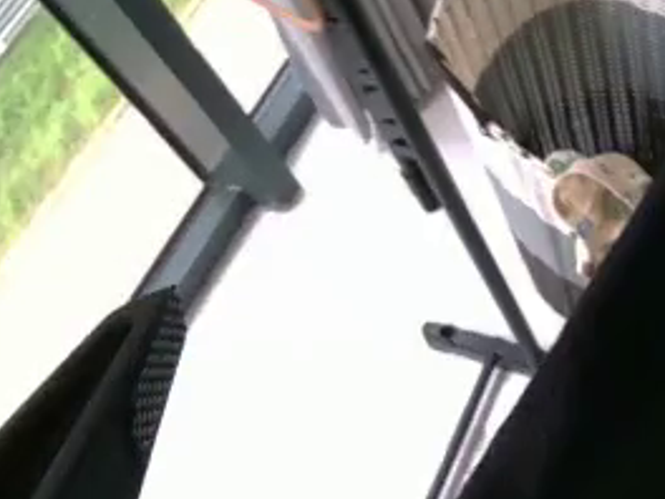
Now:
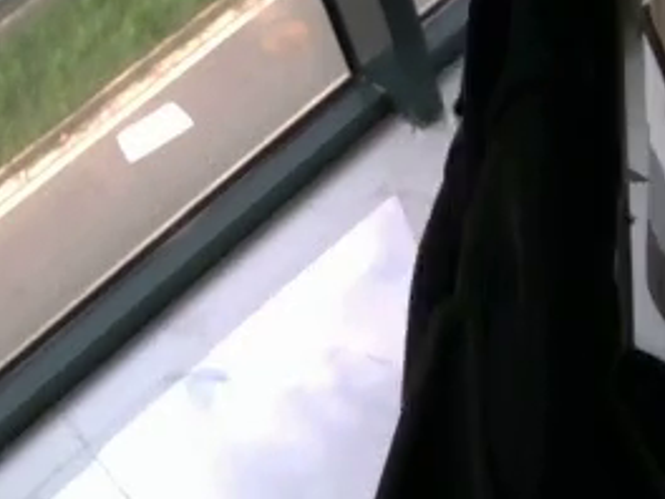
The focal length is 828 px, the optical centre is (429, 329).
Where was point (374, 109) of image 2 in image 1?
[236, 206]
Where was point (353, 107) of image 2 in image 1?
[217, 210]
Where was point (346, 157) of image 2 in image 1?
[232, 262]
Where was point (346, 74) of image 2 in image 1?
[200, 185]
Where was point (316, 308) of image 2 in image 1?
[245, 412]
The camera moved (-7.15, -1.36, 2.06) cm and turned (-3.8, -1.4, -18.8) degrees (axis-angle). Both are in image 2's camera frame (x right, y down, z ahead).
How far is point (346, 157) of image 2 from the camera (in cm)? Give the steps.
In image 1: (232, 262)
Lens distortion: small
With the camera's turn undone = (232, 262) rotated by (3.8, 1.4, 18.8) degrees = (292, 151)
Disparity in x = 292 − 346 = -54 px
Pixels from centre = 292 − 429 = -137 px
Depth = (focal length × move right − pixels from centre × move ahead) ÷ disparity = (828 × (-7.15) − (-137) × 2.06) ÷ (-54) = (-5920.2 − (-282.22)) ÷ (-54) = -5637.98 ÷ (-54) = 104.4 cm
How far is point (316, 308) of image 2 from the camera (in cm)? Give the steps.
In image 1: (245, 412)
Lens distortion: small
With the camera's turn undone = (245, 412) rotated by (3.8, 1.4, 18.8) degrees = (258, 298)
Disparity in x = 258 − 316 = -58 px
Pixels from centre = 258 − 429 = -171 px
Depth = (focal length × move right − pixels from centre × move ahead) ÷ disparity = (828 × (-7.15) − (-171) × 2.06) ÷ (-58) = (-5920.2 − (-352.26)) ÷ (-58) = -5567.94 ÷ (-58) = 96.0 cm
